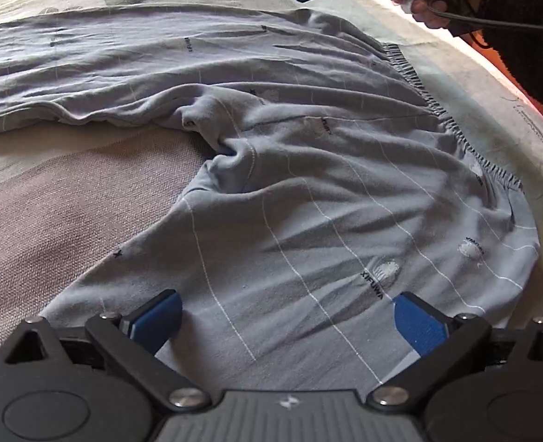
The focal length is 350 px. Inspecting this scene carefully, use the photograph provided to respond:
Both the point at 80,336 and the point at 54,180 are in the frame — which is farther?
the point at 54,180

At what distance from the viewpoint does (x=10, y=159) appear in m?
0.162

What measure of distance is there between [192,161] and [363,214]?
0.112m

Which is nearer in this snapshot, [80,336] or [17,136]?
[80,336]

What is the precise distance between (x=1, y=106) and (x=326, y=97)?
0.816 ft

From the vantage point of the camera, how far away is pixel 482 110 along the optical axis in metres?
0.404

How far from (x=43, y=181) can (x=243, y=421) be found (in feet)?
0.562

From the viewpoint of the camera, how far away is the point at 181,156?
20.2 cm

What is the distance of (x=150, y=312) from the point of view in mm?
113

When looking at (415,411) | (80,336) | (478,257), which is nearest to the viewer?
(415,411)

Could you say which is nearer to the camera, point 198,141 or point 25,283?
point 25,283

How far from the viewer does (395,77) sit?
0.329 meters

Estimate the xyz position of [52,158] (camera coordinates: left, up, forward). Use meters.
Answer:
(0.129, 0.036, 0.172)

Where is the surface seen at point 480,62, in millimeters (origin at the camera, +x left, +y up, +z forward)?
(-428, 325, 564)

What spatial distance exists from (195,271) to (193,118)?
90 millimetres

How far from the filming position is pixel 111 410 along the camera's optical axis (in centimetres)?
5.5

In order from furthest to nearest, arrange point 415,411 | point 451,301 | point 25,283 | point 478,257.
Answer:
1. point 478,257
2. point 451,301
3. point 25,283
4. point 415,411

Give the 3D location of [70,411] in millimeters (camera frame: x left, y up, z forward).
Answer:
(40, -37, 52)

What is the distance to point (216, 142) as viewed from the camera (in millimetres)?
200

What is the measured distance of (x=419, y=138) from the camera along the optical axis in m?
0.291

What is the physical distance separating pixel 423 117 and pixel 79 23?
33.9 centimetres

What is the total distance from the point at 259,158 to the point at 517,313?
0.240 metres

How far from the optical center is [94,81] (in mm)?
211
